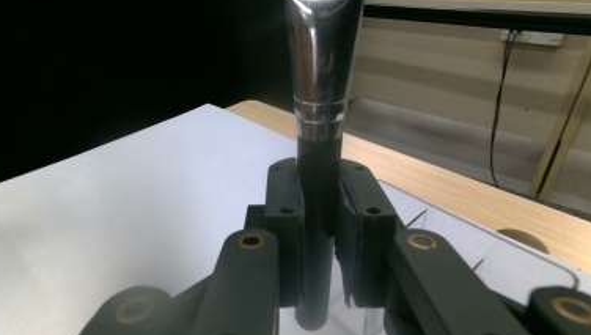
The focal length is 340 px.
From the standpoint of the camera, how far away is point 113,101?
0.823m

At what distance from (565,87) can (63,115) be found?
1495 millimetres

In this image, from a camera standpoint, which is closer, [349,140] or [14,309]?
[14,309]

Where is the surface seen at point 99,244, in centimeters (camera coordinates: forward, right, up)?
(35.7, -20.9, -8.2)

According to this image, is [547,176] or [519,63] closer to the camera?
[519,63]

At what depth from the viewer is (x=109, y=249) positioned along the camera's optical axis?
35.0 centimetres

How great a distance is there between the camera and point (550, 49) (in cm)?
113.6

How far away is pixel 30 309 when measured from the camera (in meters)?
0.295

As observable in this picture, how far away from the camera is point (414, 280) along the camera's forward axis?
0.198 feet

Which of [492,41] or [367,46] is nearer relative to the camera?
[492,41]

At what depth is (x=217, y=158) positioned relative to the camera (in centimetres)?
49.1

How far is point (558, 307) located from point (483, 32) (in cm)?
143.2

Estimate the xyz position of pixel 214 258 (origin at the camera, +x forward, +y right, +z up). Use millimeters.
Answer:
(332, -79, -89)

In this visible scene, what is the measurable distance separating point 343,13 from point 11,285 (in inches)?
16.00

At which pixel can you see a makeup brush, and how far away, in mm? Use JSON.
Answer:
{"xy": [318, 136], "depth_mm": 75}

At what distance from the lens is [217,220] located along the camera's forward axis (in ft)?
1.238

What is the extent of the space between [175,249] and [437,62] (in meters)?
1.354

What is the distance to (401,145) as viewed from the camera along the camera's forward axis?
1787 millimetres
